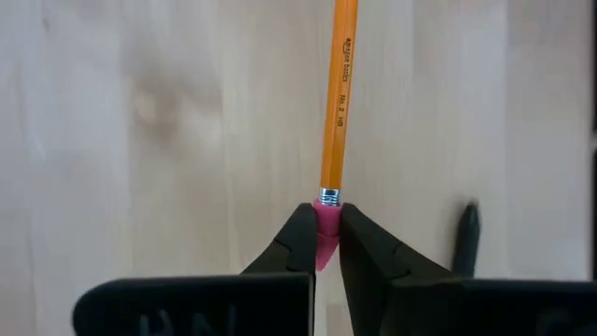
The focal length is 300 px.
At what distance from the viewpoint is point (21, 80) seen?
14.1 centimetres

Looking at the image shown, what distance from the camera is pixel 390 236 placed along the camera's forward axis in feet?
0.266

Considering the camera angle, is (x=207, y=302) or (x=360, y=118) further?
(x=360, y=118)

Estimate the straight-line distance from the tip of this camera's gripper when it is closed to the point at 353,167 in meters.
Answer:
0.046

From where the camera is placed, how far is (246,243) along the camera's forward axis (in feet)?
0.481

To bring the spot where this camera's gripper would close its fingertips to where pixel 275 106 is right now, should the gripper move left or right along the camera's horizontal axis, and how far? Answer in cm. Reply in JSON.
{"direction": "left", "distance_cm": 2.2}

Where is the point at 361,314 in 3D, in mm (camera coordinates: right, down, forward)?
(16, 38, 81)

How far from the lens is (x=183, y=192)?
145 millimetres

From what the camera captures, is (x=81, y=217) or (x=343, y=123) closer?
(x=343, y=123)

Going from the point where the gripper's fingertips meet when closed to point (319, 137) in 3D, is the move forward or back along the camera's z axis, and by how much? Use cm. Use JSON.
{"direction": "forward", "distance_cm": 3.7}

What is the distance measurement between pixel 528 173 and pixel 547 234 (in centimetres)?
3.3

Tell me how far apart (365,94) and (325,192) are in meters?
0.070

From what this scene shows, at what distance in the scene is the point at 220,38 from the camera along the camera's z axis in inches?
5.66

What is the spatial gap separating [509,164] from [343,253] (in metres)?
0.111

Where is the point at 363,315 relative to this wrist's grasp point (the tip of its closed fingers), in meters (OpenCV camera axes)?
(0.006, 0.019, -0.031)

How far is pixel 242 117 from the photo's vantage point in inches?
5.71

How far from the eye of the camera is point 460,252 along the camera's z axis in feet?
0.487

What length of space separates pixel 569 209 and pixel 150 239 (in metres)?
0.211

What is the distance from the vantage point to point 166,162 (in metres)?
0.144

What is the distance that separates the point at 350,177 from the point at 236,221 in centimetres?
5.9

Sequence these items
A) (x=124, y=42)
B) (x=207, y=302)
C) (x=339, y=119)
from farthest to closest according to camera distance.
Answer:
(x=124, y=42), (x=339, y=119), (x=207, y=302)

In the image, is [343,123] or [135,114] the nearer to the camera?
[343,123]

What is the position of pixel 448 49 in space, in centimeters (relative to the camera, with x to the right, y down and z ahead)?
(7.3, -6.0, 14.8)

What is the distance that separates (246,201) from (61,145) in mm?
92

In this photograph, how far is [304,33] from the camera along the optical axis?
0.145 m

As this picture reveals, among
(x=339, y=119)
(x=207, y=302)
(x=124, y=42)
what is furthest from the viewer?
(x=124, y=42)

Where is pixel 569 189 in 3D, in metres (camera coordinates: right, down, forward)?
(0.137, 0.010, 0.153)
